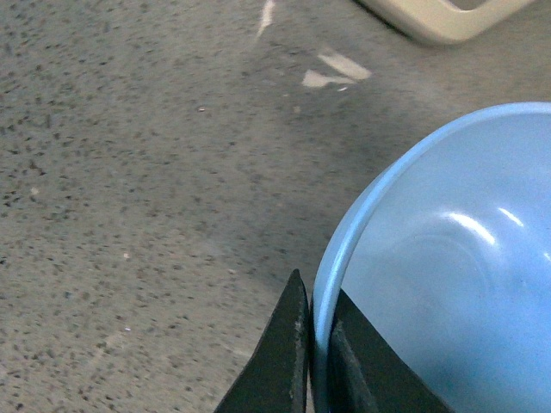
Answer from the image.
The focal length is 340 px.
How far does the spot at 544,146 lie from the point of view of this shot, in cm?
about 10.9 cm

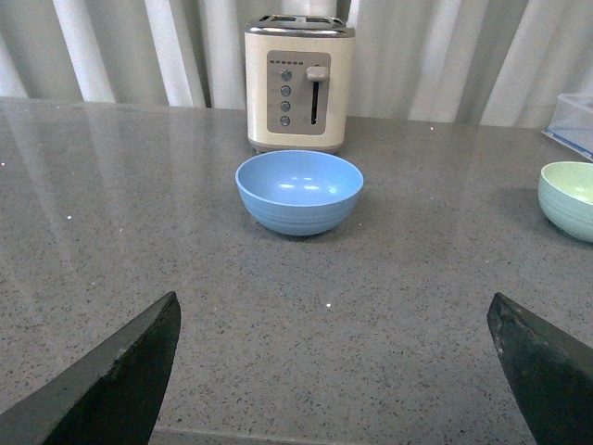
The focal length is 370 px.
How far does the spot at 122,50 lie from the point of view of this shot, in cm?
about 75.6 cm

